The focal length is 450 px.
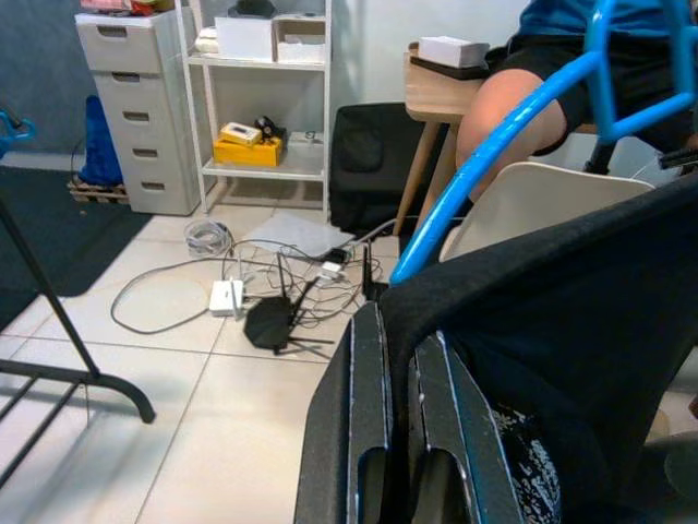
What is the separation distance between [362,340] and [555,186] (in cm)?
69.9

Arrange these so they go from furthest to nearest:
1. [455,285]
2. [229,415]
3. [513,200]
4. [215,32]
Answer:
[215,32]
[229,415]
[513,200]
[455,285]

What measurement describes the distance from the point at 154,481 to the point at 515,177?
93.4cm

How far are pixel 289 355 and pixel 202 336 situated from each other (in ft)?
0.847

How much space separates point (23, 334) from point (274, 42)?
3.879ft

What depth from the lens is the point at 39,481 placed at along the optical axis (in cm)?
90.1

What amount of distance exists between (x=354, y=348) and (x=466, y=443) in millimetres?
27

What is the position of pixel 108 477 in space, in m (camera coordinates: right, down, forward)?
(-0.513, 0.458, 0.917)

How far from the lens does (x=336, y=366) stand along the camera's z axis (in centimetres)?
8.3

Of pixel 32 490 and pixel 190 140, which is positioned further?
pixel 190 140

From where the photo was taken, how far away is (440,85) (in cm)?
105.4

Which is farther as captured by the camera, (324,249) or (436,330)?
(324,249)

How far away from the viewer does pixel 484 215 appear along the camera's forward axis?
2.687ft

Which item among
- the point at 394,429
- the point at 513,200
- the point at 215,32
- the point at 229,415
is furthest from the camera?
the point at 215,32

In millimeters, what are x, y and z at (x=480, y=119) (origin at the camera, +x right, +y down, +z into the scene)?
(221, -243, 767)

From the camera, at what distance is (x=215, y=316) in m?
1.326

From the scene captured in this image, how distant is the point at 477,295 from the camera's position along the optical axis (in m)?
0.096

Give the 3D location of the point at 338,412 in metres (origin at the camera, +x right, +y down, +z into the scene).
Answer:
(-0.002, 0.025, 0.072)

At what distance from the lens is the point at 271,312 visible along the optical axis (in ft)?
4.407

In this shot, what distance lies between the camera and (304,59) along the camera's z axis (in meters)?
1.538

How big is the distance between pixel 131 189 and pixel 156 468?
1122 millimetres

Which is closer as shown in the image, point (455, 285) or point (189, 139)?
point (455, 285)

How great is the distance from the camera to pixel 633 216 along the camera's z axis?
0.348ft
